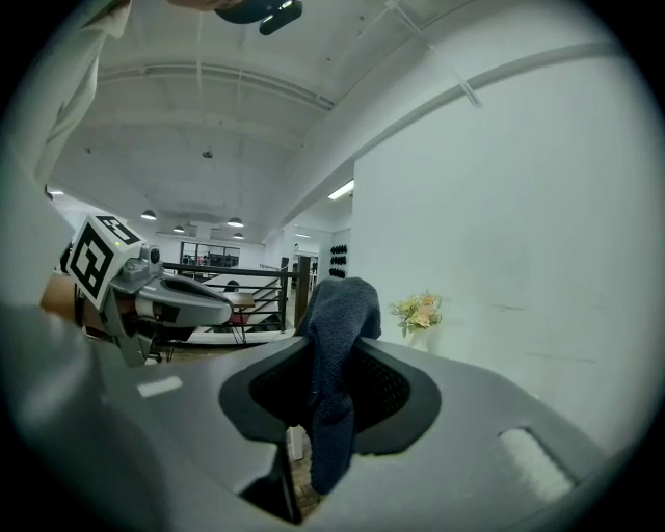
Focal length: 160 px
How far back from the lens is the dark blue cloth at [336, 357]?
[A] 0.09 metres [B] 0.05 metres
A
Looking at this photo, what's the depth of the surface at [229, 261]?
[A] 7.77 metres [B] 4.98 metres
B
Distance between the surface at [193, 257] and the dark blue cloth at [336, 357] please
[A] 6.92 metres [B] 11.66 metres [C] 33.18 metres [D] 19.67 metres
A
How far from the camera would you say the surface at [193, 257] is?
[A] 4.71 metres [B] 6.79 metres [C] 3.26 metres [D] 9.79 metres
A
As seen in the photo, which lies farther from the camera: the surface at [340, 240] or the surface at [241, 338]?
[A] the surface at [241, 338] [B] the surface at [340, 240]
B
